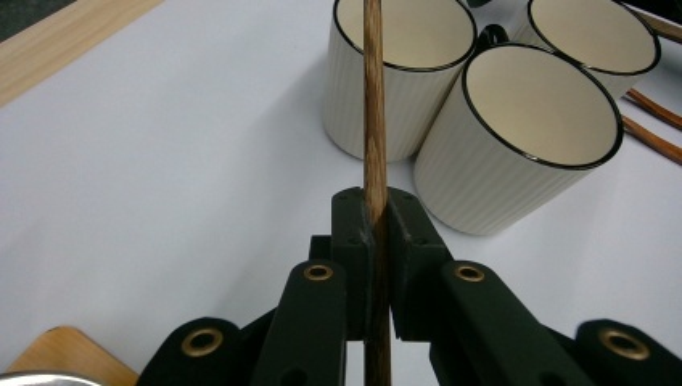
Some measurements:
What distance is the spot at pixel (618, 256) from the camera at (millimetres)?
257 millimetres
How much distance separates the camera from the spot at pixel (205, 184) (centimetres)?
24.4 centimetres
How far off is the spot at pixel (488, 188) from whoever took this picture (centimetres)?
19.4 centimetres
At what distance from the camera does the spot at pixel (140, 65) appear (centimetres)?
28.8 centimetres
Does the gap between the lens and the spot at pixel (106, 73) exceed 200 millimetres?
yes
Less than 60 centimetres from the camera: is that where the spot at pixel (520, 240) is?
yes
